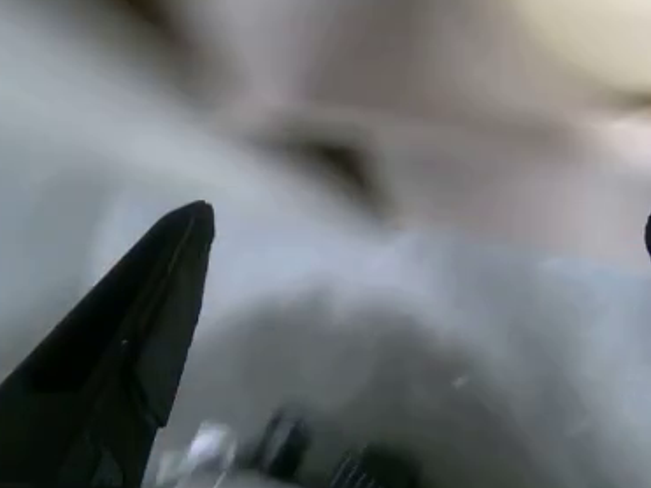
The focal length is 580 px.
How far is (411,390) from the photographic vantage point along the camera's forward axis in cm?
65.3

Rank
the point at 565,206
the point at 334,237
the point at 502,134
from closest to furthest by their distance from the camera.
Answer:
the point at 502,134, the point at 565,206, the point at 334,237

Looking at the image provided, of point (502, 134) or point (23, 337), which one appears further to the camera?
point (23, 337)

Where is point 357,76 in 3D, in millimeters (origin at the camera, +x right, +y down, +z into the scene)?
(15, -78, 266)

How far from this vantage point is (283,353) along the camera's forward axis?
28.40 inches

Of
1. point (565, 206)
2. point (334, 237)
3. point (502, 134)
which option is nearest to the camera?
point (502, 134)

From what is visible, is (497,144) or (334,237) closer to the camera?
(497,144)

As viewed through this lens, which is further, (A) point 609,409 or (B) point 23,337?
(B) point 23,337

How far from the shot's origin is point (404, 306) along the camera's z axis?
67.0 cm

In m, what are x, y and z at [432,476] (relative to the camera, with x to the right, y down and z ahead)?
(0.118, 0.255, 0.627)

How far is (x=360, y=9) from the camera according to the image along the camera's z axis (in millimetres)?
263

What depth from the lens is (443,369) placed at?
0.642 meters

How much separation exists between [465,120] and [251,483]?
337mm

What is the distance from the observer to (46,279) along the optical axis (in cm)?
76.4

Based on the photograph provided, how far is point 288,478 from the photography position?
0.469m

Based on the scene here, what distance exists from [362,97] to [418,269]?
1.396 feet

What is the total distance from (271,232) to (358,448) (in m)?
0.286

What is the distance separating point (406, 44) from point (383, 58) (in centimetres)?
1.2

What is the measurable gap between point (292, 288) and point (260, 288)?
0.044m

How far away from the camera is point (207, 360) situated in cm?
76.4

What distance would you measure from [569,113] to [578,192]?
29.9 centimetres

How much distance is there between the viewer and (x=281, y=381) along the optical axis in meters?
0.717

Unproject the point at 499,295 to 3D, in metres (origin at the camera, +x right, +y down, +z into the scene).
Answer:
(0.194, 0.057, 0.629)
